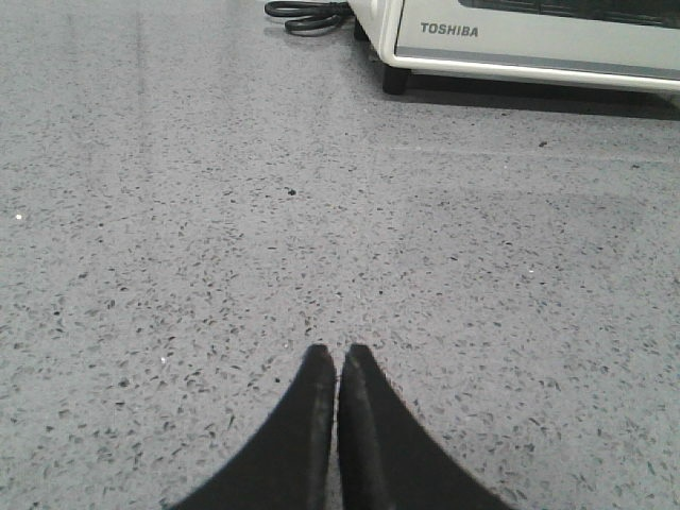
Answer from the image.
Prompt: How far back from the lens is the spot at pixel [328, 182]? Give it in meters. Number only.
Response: 0.277

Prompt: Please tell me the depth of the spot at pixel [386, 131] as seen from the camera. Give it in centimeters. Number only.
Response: 33.8

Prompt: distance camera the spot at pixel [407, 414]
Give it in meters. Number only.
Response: 0.083

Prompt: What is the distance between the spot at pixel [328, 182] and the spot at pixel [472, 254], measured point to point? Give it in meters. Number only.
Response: 0.085

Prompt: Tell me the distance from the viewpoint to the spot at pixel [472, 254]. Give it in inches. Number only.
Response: 9.4

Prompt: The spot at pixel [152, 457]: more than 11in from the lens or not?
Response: No

